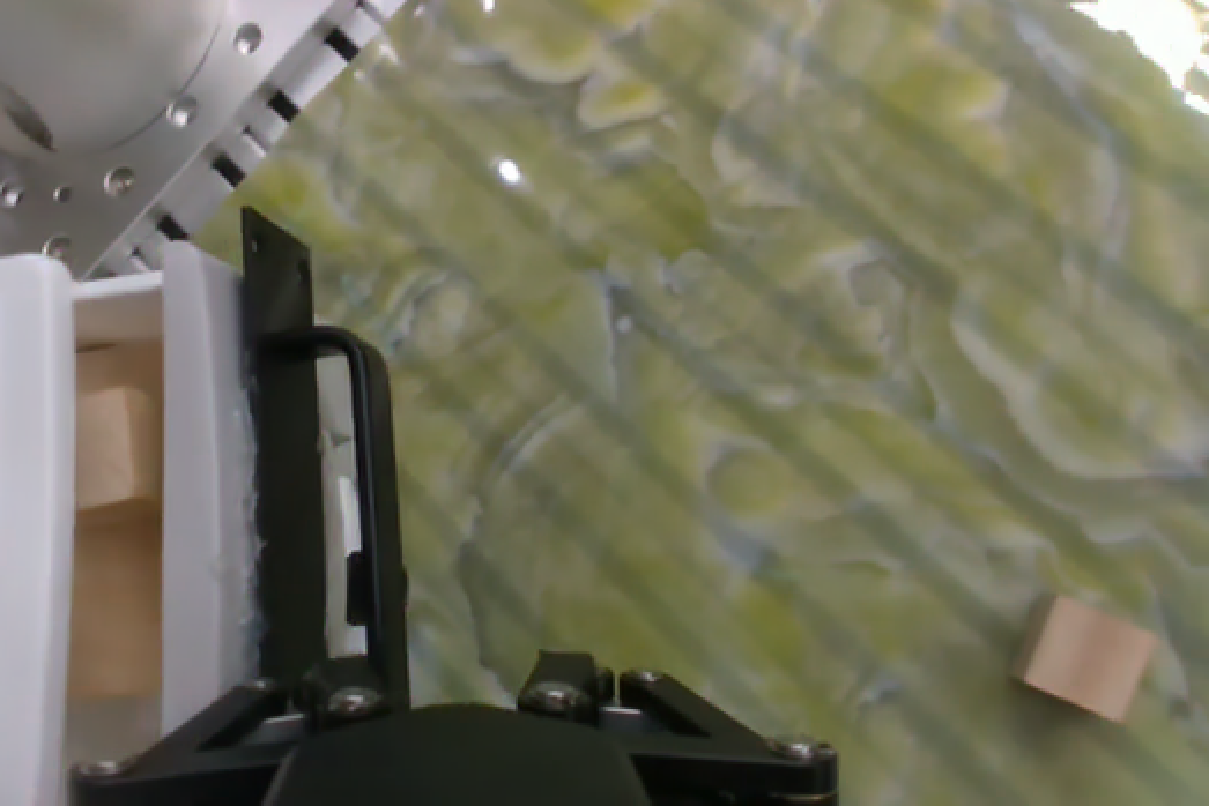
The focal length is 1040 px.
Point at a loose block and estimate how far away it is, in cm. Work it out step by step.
Location: (1087, 654)
Edge pixels: (1064, 699), (1100, 611)
Apparent size = √((1100 − 1064)² + (699 − 611)²) = 95 px
Physical size ≈ 3.0 cm
Depth = focal length × physical size / apparent size = 1040 × 3.0 / 95 = 32.8 cm
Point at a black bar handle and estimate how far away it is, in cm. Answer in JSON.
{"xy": [380, 495], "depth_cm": 27.3}
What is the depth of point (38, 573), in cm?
25.3
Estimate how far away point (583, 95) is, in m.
0.451
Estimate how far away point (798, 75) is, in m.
0.423
